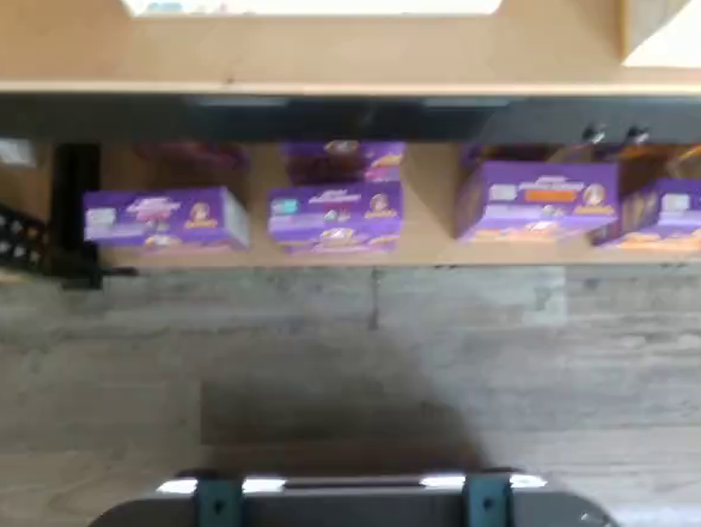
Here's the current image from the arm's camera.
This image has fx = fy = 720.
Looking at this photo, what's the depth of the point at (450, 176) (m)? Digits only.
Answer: 0.933
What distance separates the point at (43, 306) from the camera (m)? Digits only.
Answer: 1.001
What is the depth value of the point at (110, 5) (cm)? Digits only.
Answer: 28.9
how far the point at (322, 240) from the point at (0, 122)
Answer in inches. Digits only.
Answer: 19.3
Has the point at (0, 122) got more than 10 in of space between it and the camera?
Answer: Yes.
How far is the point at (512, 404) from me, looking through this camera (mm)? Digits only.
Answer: 979
